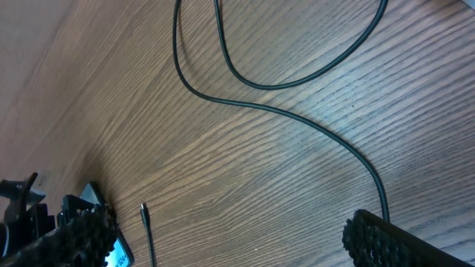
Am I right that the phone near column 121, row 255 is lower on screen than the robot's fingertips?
yes

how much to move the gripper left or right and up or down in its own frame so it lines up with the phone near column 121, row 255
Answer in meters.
left 0.174 m, down 0.249 m

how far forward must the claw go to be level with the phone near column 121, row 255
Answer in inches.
7.0 in

